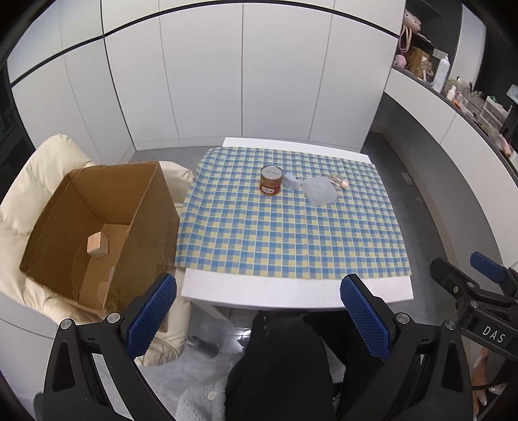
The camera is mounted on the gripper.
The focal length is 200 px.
<question>What's the tin can's width? Report lengths in centimetres.</question>
<answer>5.0</answer>
<question>how long the tin can is? Report lengths in centimetres.</question>
<answer>7.7</answer>
<question>i need the depth for the box seen at (125, 202)
Report lengths in centimetres.</question>
<answer>40.7</answer>
